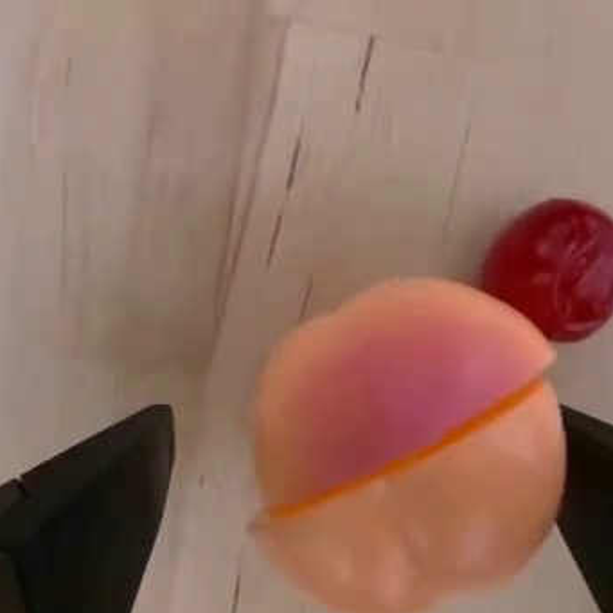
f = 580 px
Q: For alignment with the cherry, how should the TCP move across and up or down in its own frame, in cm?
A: 3.3 centimetres right, 3.1 centimetres up
